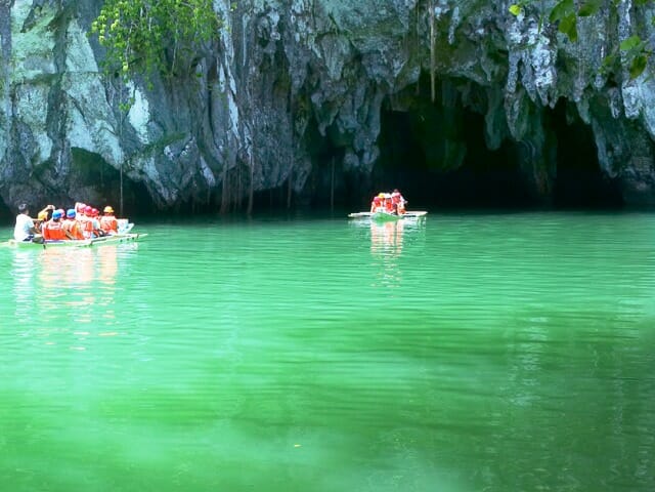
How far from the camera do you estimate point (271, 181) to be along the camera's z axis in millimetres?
35219

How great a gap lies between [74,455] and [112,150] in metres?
24.2

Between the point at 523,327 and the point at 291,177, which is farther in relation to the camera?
the point at 291,177

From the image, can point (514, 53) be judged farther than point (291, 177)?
No

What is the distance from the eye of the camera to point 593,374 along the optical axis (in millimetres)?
8172

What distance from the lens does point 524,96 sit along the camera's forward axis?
3102 centimetres

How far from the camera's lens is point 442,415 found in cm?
699

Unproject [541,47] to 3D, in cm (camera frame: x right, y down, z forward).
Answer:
(598, -552, 2797)

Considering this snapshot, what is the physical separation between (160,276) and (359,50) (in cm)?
1801

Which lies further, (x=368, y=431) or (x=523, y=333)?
(x=523, y=333)

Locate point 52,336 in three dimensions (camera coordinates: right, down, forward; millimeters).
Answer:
(-2730, 900, 9969)

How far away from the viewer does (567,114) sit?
34.8 meters

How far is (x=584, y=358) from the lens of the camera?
880 cm

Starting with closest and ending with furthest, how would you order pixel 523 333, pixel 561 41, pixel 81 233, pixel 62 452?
pixel 62 452
pixel 523 333
pixel 81 233
pixel 561 41

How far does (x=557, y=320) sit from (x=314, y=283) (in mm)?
4240

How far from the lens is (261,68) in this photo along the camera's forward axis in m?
32.3

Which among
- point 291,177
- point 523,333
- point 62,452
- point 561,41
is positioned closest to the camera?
point 62,452

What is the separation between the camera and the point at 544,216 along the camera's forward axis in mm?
28828

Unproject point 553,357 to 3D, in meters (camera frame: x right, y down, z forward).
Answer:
(1.99, 0.98, 8.86)

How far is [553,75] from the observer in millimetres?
27984

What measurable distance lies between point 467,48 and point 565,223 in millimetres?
7795

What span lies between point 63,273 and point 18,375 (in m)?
7.37

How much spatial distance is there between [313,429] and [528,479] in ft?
5.21
